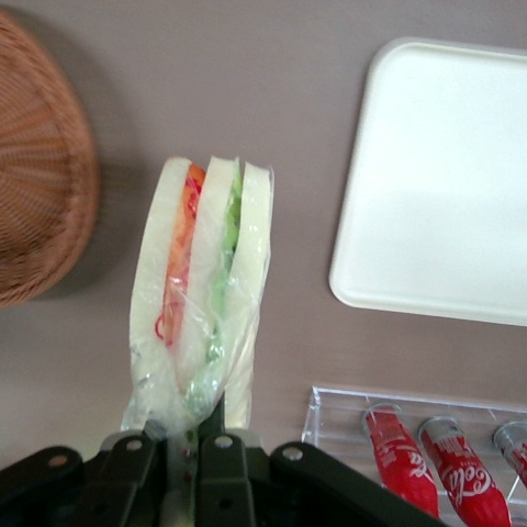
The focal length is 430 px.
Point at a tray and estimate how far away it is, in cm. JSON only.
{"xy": [471, 182], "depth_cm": 43.2}
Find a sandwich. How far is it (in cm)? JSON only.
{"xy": [203, 298], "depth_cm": 13.3}
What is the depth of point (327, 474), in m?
0.10
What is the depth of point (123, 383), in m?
0.54
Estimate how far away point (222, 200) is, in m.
0.14
